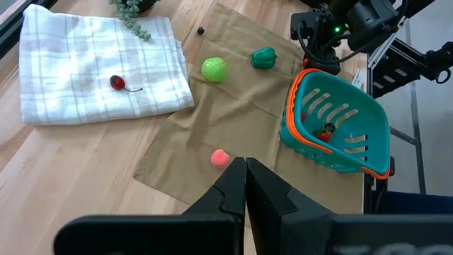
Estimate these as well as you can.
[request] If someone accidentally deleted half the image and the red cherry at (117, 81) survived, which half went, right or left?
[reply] right
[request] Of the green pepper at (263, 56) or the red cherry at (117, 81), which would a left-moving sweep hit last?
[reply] the red cherry
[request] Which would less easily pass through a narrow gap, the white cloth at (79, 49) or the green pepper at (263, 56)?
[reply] the white cloth
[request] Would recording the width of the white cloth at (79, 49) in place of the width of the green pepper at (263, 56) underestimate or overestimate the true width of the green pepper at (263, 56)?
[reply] overestimate
